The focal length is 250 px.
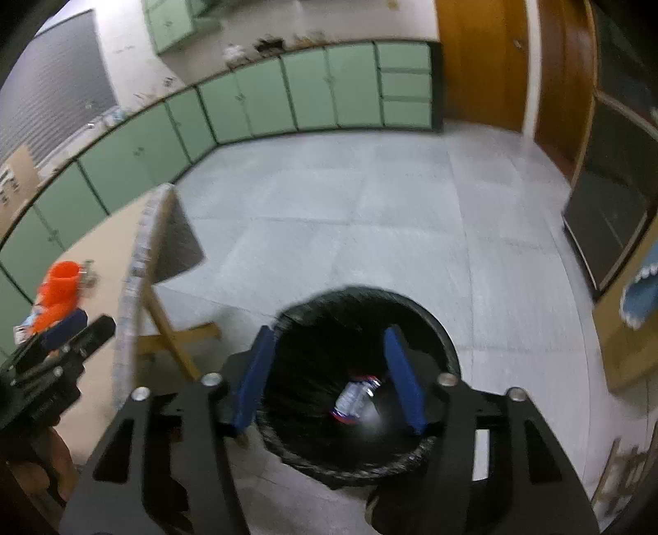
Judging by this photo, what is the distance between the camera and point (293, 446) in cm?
31.0

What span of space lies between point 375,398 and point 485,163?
1502 mm

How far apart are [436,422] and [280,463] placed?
2.123 feet

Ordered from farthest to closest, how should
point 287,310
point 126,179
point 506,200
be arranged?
point 126,179, point 506,200, point 287,310

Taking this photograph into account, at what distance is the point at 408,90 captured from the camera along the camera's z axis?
1.401m

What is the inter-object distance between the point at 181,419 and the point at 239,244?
43.21 inches

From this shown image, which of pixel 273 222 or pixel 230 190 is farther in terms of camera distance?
pixel 230 190

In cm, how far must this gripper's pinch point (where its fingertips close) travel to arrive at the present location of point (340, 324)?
34.3

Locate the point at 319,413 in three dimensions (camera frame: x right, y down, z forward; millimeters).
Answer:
(-24, 312, 482)

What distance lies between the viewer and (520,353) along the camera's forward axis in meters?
0.564

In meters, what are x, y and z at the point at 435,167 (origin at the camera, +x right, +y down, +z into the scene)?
(0.607, -0.587, 1.286)

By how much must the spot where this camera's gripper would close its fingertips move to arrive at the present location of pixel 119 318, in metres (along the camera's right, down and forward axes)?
(-0.257, 0.023, 0.093)

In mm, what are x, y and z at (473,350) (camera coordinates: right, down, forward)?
(407, 232, 611)

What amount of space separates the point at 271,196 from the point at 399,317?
1.092 metres

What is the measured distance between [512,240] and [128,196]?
2.347 m

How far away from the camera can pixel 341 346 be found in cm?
52.5

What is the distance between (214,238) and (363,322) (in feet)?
3.153

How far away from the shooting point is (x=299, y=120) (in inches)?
71.47

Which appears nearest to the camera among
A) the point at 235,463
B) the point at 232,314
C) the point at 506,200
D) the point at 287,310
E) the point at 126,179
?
the point at 287,310

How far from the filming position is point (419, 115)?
1.530m

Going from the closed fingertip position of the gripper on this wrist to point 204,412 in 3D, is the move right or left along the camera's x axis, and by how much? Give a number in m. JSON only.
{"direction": "left", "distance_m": 0.038}

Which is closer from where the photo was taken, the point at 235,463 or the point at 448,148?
the point at 235,463

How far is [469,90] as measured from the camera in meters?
1.563

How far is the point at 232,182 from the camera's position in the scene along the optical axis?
5.030ft

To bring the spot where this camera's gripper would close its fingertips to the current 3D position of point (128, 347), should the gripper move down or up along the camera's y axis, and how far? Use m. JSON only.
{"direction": "down", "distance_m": 0.051}

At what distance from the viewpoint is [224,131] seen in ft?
6.678

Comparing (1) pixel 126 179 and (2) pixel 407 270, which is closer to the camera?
(2) pixel 407 270
